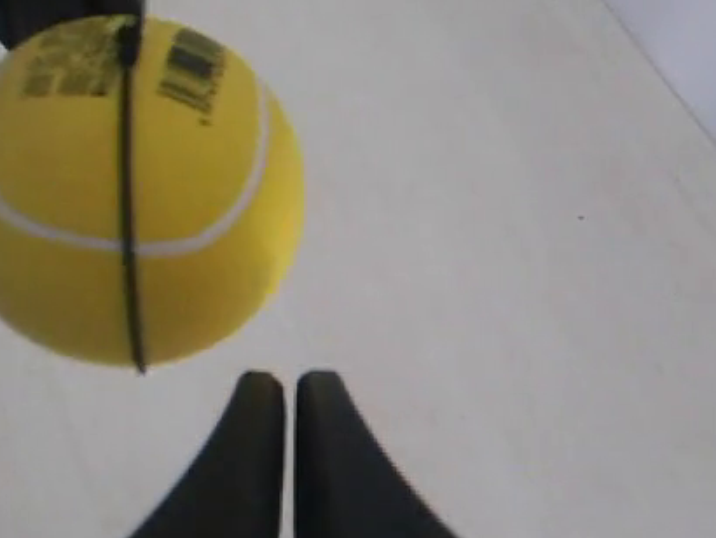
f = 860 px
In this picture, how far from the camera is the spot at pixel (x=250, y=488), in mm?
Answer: 86
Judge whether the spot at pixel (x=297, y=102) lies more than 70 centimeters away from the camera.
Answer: no
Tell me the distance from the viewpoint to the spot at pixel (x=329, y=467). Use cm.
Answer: 9.1
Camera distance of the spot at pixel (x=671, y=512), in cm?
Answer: 45.2
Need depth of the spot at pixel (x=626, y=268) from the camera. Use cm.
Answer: 53.2
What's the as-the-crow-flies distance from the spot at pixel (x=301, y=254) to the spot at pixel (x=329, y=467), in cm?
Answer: 37.3
